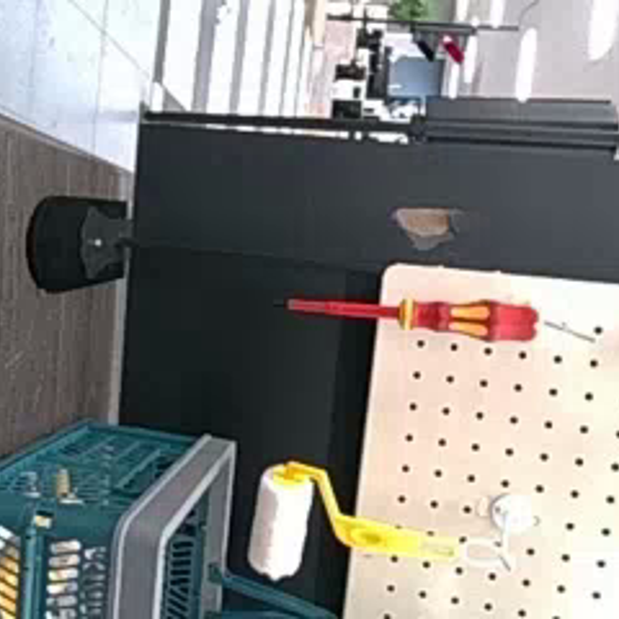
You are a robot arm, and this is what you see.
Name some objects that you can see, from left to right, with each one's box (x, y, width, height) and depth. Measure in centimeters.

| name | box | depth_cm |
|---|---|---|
| yellow paint roller | [248, 462, 211, 118] | 42.2 |
| red yellow screwdriver | [286, 299, 253, 41] | 40.6 |
| white pegboard hook | [462, 495, 77, 78] | 49.2 |

